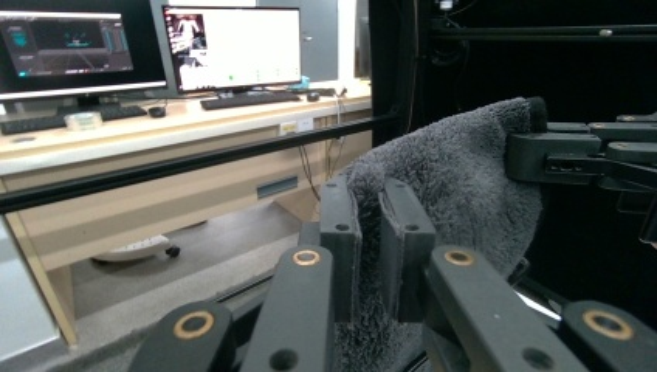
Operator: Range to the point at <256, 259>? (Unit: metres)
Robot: Somewhere near 1.63 meters.
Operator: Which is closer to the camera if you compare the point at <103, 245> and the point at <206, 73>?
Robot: Closer: the point at <103, 245>
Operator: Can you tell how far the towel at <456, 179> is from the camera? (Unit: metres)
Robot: Somewhere near 0.15 meters.
